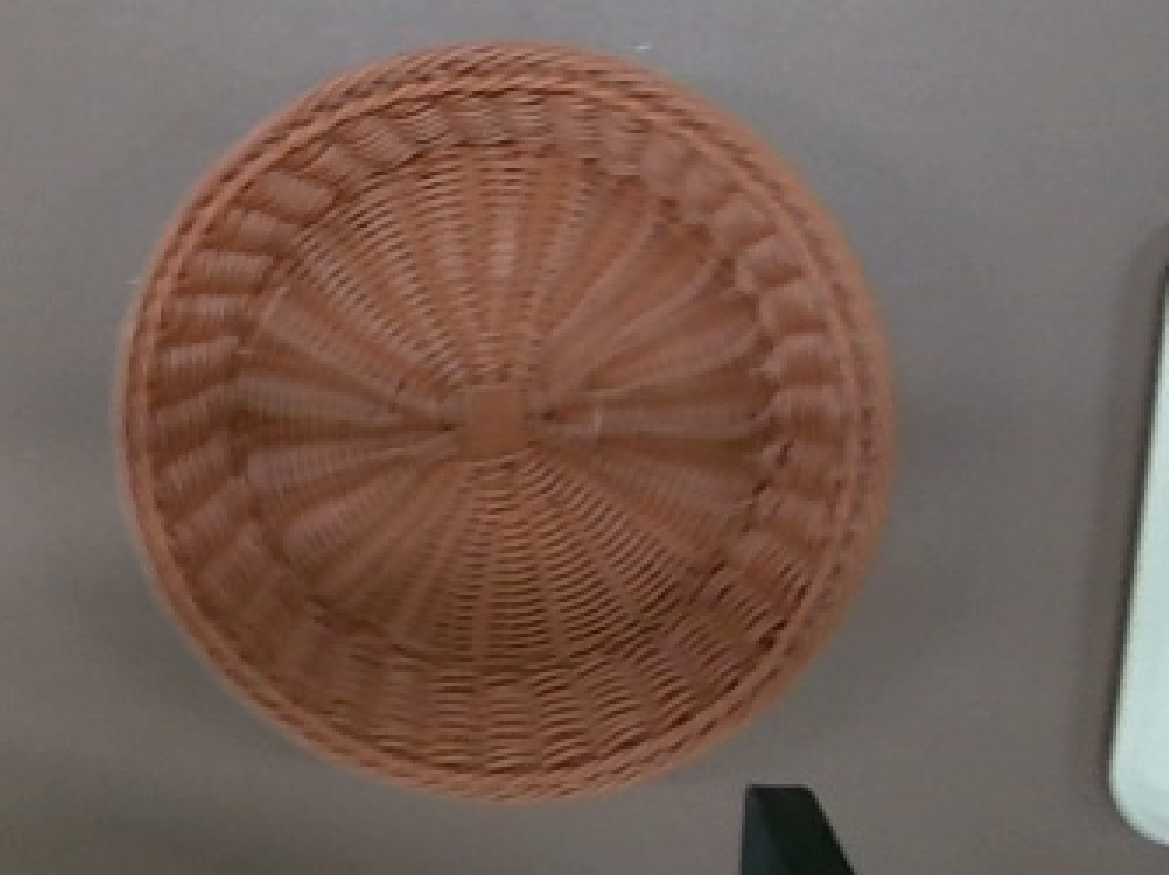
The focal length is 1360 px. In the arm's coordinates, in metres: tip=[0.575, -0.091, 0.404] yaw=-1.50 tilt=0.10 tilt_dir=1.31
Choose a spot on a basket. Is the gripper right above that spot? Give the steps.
Basket: at (509, 411)
Going straight down, the gripper lands at: (508, 367)
Gap right in the picture ≈ 0.001 m
Gap up in the picture ≈ -0.018 m
Picture right, in the arm's axes = (cos(yaw), sin(yaw)) = (cos(-1.50), sin(-1.50)) = (0.071, -0.997)
Picture up, in the arm's axes = (-sin(yaw), cos(yaw)) = (0.997, 0.071)
Move = gap right * picture right + gap up * picture up = 0.001 * (0.071, -0.997) + (-0.018) * (0.997, 0.071) = (-0.018, -0.002) m
Target = tip + move = (0.575, -0.091) + (-0.018, -0.002) = (0.557, -0.093) m
Distance to move = sqrt((-0.018)^2 + (-0.002)^2) = 0.018 m
Lined up (within 0.02 m)? 0.018 < 0.02, so yes
